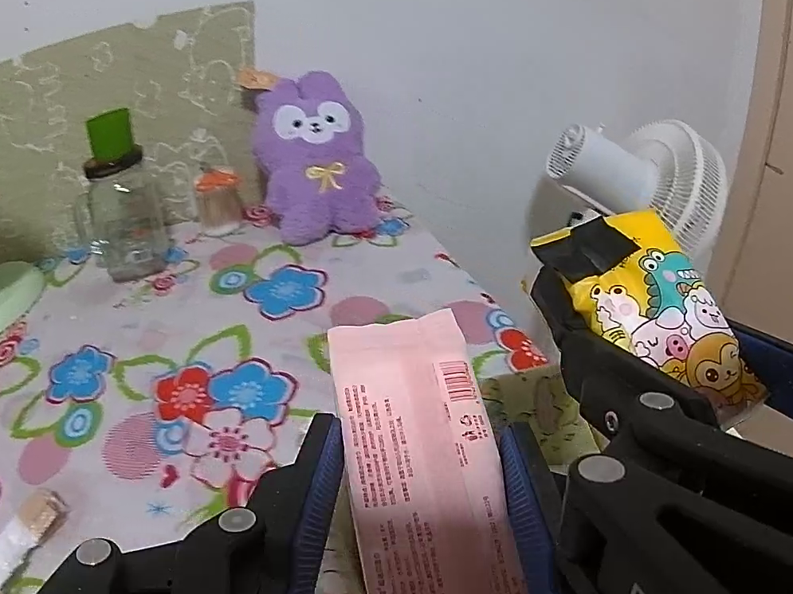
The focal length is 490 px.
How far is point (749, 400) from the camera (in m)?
0.11
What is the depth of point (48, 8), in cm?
38.4
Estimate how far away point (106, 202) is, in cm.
43.1
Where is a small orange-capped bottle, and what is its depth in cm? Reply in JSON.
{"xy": [218, 201], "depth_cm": 54.5}
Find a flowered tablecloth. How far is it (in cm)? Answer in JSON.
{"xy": [135, 377], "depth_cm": 36.2}
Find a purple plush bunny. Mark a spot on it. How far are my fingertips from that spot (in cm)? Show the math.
Where the fingertips would meet: at (417, 431), depth ≈ 13.1 cm
Purple plush bunny: at (318, 162), depth ≈ 52.7 cm
Ahead = object depth - fingertip depth = 52.7 - 13.1 = 39.6 cm
Right of the fingertips ≈ -11.2 cm
Down from the fingertips ≈ -19.4 cm
Straight-line distance = √(ahead² + right² + down²) = √(39.6² + (-11.2)² + (-19.4)²) = 45.5 cm
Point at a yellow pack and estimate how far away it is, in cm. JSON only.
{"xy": [653, 305], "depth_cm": 12.4}
